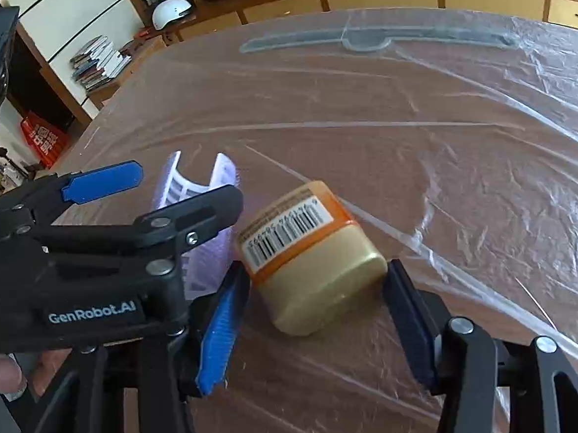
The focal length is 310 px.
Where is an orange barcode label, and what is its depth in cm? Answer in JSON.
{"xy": [290, 231], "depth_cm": 10.3}
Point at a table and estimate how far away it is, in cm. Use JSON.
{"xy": [480, 160], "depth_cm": 15.0}
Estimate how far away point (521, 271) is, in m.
0.11
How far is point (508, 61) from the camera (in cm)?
19.3
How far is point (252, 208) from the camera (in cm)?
16.8
